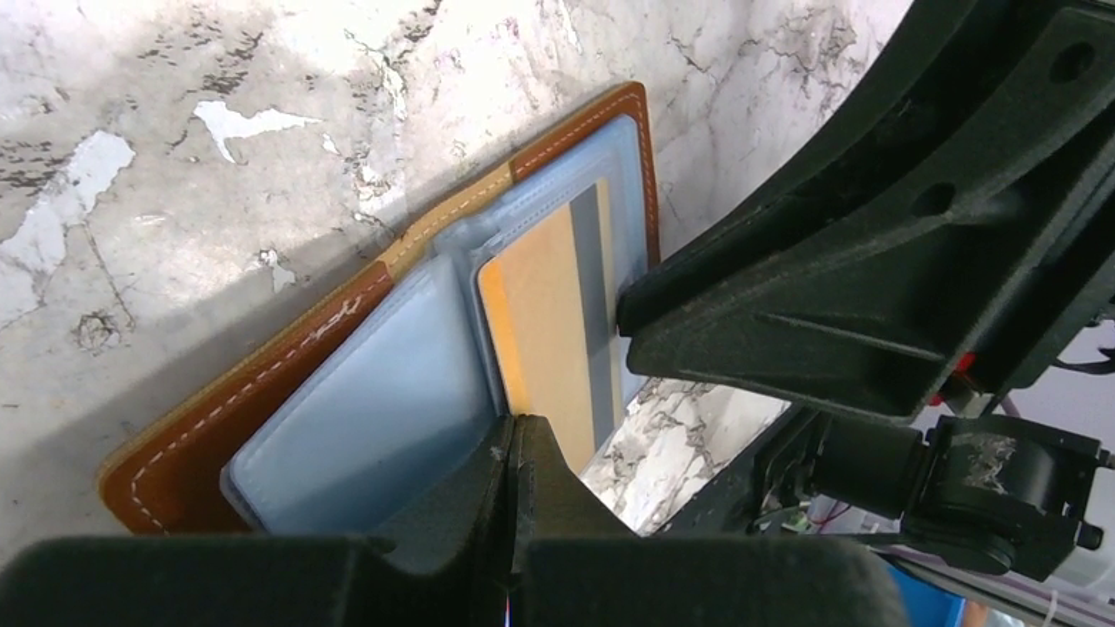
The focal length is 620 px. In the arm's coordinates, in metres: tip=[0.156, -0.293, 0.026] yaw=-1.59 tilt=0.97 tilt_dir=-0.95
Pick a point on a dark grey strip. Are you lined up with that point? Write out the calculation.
Dark grey strip: pixel (584, 207)
Where the gripper would land, going straight down: (463, 405)
Error right in the image ≈ 0.033 m
Error up in the image ≈ 0.049 m
Image right, in the arm's axes = (cos(yaw), sin(yaw)) = (cos(-1.59), sin(-1.59)) = (-0.019, -1.000)
Image up, in the arm's axes = (-sin(yaw), cos(yaw)) = (1.000, -0.019)
Move = error right × image right + error up × image up = 0.033 × (-0.019, -1.000) + 0.049 × (1.000, -0.019) = (0.048, -0.034) m
Goal = tip + move = (0.156, -0.293) + (0.048, -0.034) = (0.204, -0.327) m
Distance to move = √(0.048² + (-0.034)²) = 0.059 m
Lined up (within 0.02 m)? 0.059 ≥ 0.02, so no
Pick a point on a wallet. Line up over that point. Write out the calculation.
Wallet: pixel (160, 474)
Where the gripper would land, going straight down: (463, 405)
Error right in the image ≈ -0.071 m
Error up in the image ≈ 0.016 m (as if seen from straight overhead; perspective puts the point's pixel below the landing spot)
Image right, in the arm's axes = (cos(yaw), sin(yaw)) = (cos(-1.59), sin(-1.59)) = (-0.019, -1.000)
Image up, in the arm's axes = (-sin(yaw), cos(yaw)) = (1.000, -0.019)
Move = error right × image right + error up × image up = -0.071 × (-0.019, -1.000) + 0.016 × (1.000, -0.019) = (0.017, 0.071) m
Goal = tip + move = (0.156, -0.293) + (0.017, 0.071) = (0.173, -0.222) m
Distance to move = √(0.017² + 0.071²) = 0.073 m
Lined up already (within 0.02 m)? 0.073 ≥ 0.02, so no
